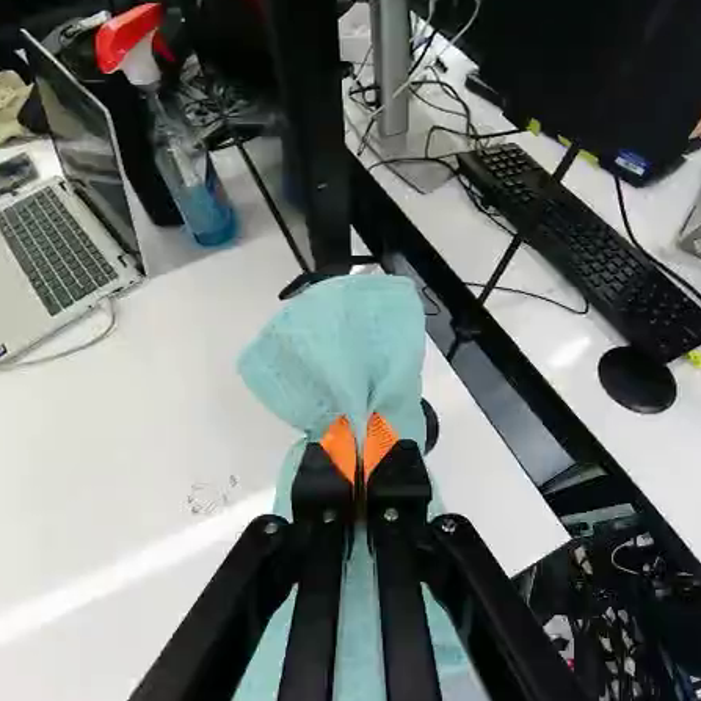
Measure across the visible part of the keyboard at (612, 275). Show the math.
Real span ≈ 43.0 cm
Edge pixels: (478, 150), (691, 349)
Span in pixels = √((691 − 478)² + (349 − 150)²) = 291 px
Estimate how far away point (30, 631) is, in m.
0.353
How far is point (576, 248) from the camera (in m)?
0.522
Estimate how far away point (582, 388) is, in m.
0.457
